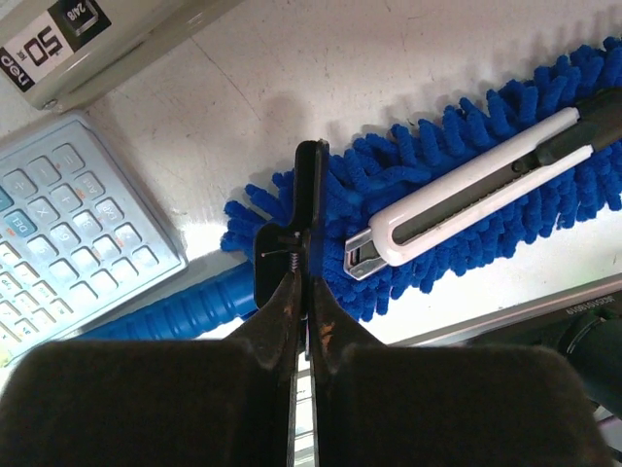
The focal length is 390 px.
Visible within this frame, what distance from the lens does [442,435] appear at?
0.034 metres

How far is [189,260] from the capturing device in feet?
0.652

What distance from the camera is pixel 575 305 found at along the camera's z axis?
0.289 metres

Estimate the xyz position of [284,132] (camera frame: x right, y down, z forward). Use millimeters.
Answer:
(-13, -52, 190)

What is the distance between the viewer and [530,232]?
209 mm

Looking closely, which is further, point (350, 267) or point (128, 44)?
point (350, 267)

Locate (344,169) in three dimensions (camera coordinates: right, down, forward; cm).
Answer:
(1.7, -3.3, 18.9)

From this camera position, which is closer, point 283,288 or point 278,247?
point 283,288

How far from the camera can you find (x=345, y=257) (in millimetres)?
181

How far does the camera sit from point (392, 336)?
87 millimetres

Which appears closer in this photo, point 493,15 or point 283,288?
point 283,288

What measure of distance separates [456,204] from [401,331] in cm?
10.5

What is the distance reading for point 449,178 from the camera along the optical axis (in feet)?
0.596

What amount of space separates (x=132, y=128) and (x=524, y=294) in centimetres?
26.9

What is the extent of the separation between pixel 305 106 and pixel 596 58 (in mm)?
145

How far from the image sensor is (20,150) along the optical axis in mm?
150

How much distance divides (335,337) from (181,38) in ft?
0.477
